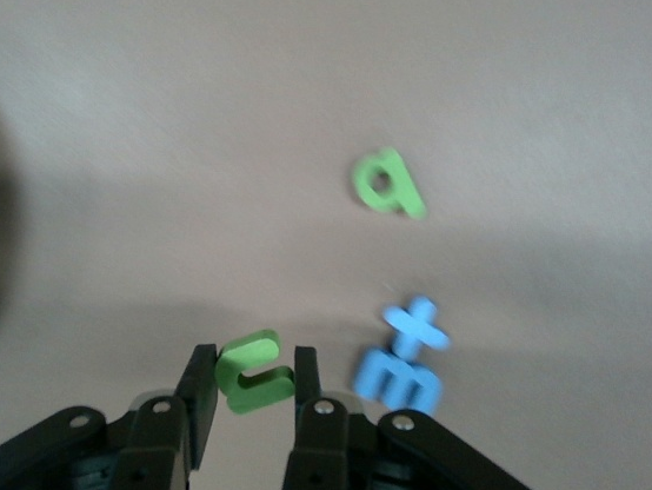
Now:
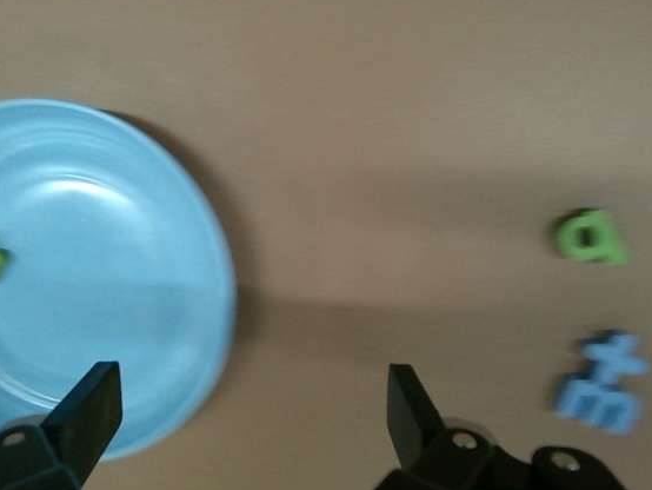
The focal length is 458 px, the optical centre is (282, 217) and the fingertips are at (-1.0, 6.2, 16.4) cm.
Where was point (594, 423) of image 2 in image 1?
[396, 405]
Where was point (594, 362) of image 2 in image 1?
[395, 331]
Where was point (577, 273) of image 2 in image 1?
[375, 225]
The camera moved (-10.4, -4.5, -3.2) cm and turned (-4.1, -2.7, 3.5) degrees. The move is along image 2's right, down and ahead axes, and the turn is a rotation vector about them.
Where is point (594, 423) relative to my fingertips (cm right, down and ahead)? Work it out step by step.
Match in image 1: (396, 405)
Lens distortion: small
Corrected for the turn = (396, 405) rotated by (4.1, 2.7, -3.5) degrees = (426, 362)
Disparity in x = 426 - 594 = -168 px
Pixels from centre = 426 - 282 = 144 px
Depth = (focal length × move right - pixels from centre × move ahead) / disparity = (458 × (-10.4) - 144 × (-3.2)) / (-168) = (-4763.2 - (-460.8)) / (-168) = -4302.4 / (-168) = 25.6 cm
Right of the camera ≈ 17.7 cm
Down from the camera ≈ 11.7 cm
From the fingertips = (right, down, depth) - fingertips = (17.7, 11.7, 25.6) - (-1.0, 6.2, 16.4) = (18.7, 5.5, 9.2) cm
Would the fingertips close on that exact spot? no
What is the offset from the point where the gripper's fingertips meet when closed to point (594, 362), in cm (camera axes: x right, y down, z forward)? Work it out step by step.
Match in image 1: (395, 331)
Lens distortion: small
Corrected for the turn = (395, 331) rotated by (4.1, 2.7, -3.5) degrees = (422, 290)
Disparity in x = 422 - 594 = -172 px
Pixels from centre = 422 - 282 = 140 px
Depth = (focal length × move right - pixels from centre × move ahead) / disparity = (458 × (-10.4) - 140 × (-3.2)) / (-172) = (-4763.2 - (-448)) / (-172) = -4315.2 / (-172) = 25.1 cm
Right of the camera ≈ 17.3 cm
Down from the camera ≈ 8.1 cm
From the fingertips = (right, down, depth) - fingertips = (17.3, 8.1, 25.1) - (-1.0, 6.2, 16.4) = (18.3, 1.9, 8.7) cm
Would the fingertips close on that exact spot? no
